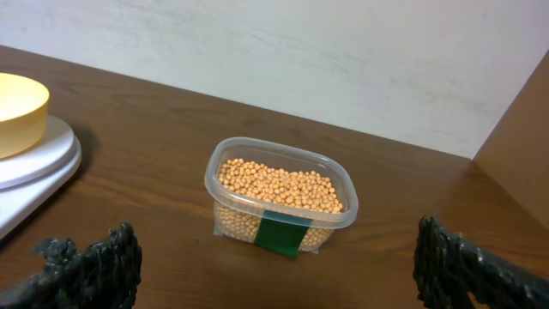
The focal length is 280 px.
From the camera's view, the yellow scoop near x=23, y=93 is on which side of the green label near x=280, y=235: left or right? Answer: left
For someone opposite the camera, to bring the yellow scoop near x=23, y=93 closer to the green label near x=280, y=235, should I say move it to your right or left? Answer: left
Cropping away the half of the image with the part of the scale near x=37, y=136, which half would be kept, left or right? Answer: right
